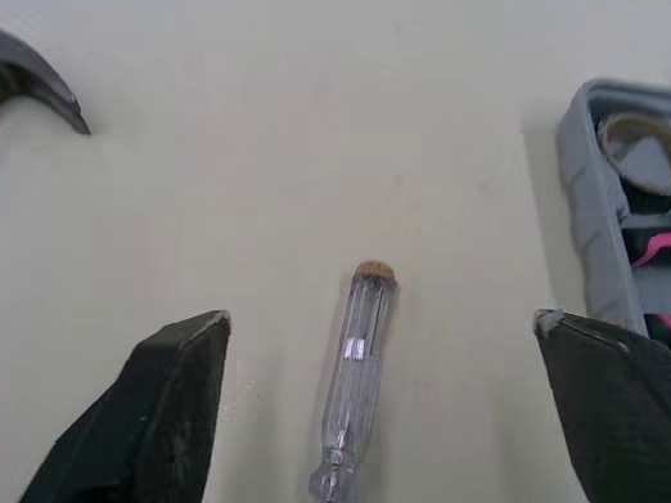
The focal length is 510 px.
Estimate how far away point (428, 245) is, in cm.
16.8
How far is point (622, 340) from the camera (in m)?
0.076
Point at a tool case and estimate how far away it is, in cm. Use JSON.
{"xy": [624, 291], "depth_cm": 14.5}
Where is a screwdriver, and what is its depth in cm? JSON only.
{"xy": [372, 297], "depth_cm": 15.2}
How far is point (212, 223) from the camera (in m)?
0.159
